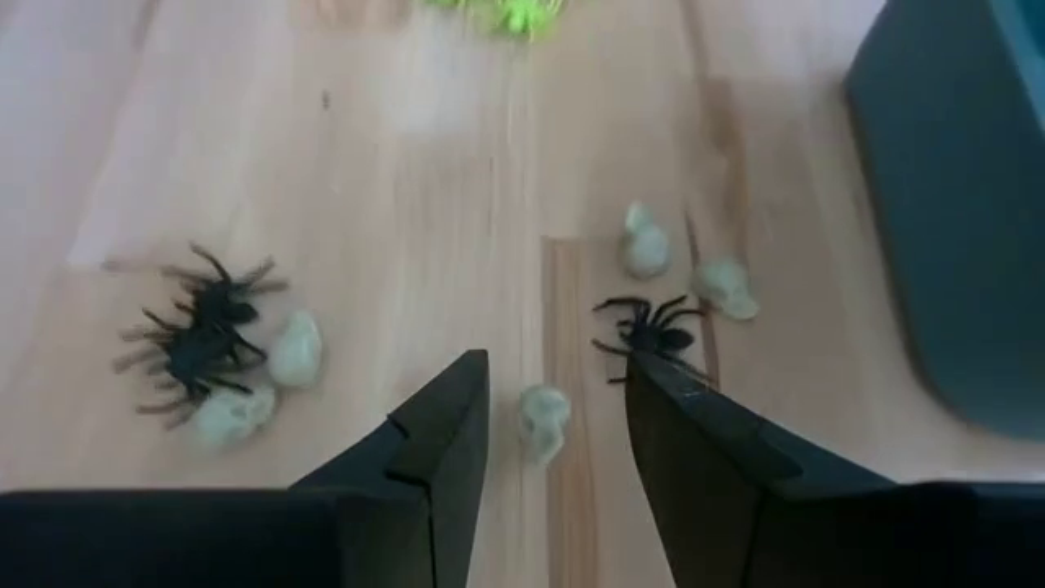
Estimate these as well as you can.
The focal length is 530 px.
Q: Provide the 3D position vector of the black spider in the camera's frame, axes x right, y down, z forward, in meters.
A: 0.036, 0.011, 0.141
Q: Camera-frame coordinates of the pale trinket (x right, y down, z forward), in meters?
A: 0.006, 0.033, 0.131
